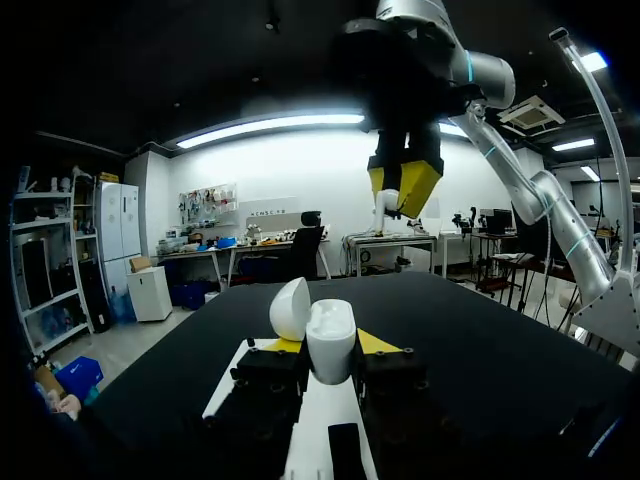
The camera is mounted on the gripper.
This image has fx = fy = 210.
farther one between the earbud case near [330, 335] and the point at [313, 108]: The point at [313, 108].
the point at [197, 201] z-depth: 2.89 m.
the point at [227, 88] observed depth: 2.06 m.
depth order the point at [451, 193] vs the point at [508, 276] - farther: The point at [451, 193].
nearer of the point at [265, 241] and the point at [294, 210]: The point at [265, 241].
